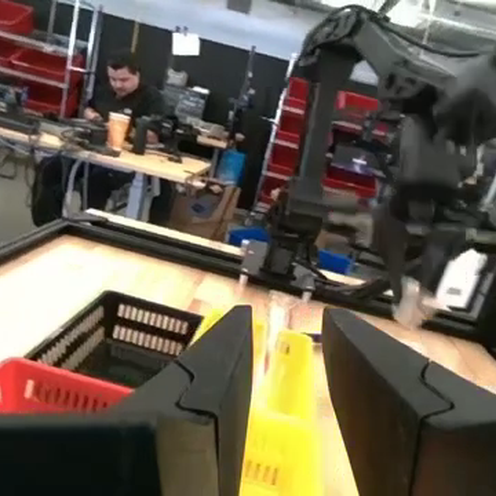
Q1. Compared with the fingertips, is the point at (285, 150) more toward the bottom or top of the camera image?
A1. The point at (285, 150) is nearer the top of the camera image than the fingertips.

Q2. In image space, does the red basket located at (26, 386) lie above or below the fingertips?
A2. The red basket located at (26, 386) appears below the fingertips in the photo.

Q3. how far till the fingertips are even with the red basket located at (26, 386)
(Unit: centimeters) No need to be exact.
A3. 17cm or so.

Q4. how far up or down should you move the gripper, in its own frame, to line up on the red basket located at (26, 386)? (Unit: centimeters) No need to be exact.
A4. It's 15cm down in the gripper's frame.

